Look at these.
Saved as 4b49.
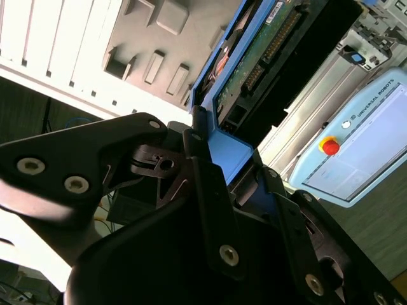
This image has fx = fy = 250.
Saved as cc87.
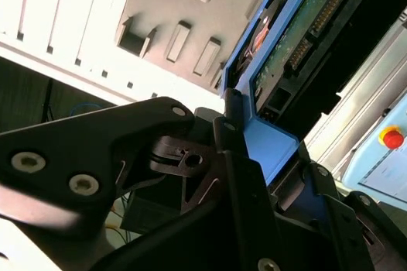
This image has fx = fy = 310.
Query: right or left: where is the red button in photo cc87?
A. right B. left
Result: A
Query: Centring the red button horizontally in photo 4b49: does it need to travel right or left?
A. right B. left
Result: B
